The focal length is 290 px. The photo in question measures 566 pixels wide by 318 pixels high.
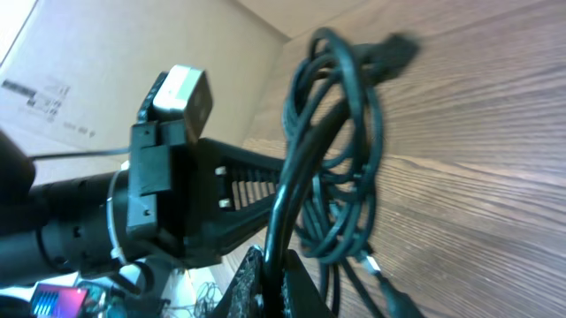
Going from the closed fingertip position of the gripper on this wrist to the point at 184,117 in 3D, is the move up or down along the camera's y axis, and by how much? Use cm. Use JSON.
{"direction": "up", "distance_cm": 6.2}

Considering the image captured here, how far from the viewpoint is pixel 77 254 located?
0.491ft

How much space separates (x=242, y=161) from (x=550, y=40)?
375mm

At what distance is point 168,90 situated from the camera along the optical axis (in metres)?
0.194

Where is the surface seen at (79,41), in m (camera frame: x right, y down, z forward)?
(-0.557, -0.320, 0.786)

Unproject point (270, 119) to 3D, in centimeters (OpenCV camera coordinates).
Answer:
(-3.3, -11.7, 89.4)

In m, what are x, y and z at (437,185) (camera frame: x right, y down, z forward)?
(0.199, 0.035, 0.364)

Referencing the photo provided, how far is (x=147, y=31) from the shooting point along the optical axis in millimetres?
855

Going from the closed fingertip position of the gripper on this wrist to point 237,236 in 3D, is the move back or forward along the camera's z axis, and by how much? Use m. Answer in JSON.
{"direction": "forward", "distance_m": 0.066}

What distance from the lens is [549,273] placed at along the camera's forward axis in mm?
250

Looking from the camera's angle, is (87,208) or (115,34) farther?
(115,34)

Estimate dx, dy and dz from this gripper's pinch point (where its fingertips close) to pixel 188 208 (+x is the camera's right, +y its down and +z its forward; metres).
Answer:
(-0.050, -0.007, 0.063)

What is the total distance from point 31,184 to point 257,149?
2.444 ft

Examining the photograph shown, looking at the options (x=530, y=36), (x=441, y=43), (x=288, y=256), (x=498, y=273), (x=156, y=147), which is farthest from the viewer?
(x=441, y=43)

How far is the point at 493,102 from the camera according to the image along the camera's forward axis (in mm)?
344

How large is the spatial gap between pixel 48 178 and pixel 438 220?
0.938 meters

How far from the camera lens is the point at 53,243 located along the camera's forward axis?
0.146m

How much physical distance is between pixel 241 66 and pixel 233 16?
16.4 cm

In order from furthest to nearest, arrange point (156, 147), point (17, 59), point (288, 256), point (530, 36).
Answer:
point (17, 59) → point (530, 36) → point (156, 147) → point (288, 256)

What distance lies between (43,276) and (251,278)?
0.495ft

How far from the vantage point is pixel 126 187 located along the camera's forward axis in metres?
0.158

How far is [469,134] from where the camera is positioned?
0.354 m

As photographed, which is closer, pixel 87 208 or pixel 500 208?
pixel 87 208

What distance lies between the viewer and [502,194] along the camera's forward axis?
0.984 ft

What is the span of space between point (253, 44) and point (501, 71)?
799mm

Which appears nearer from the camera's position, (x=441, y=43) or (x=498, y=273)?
(x=498, y=273)

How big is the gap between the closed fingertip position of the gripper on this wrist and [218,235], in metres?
0.065
